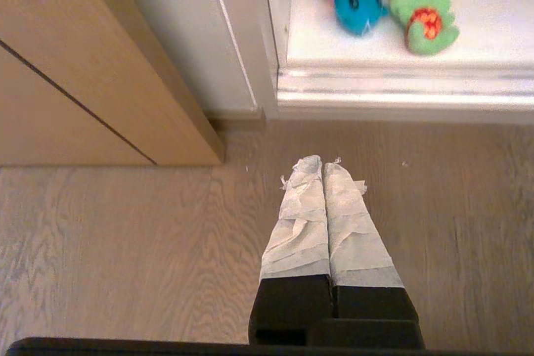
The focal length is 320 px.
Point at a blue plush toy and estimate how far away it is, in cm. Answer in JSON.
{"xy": [353, 19], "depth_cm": 69.7}
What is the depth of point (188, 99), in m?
0.53
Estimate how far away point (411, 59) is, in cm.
72.6
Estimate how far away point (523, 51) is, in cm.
71.0
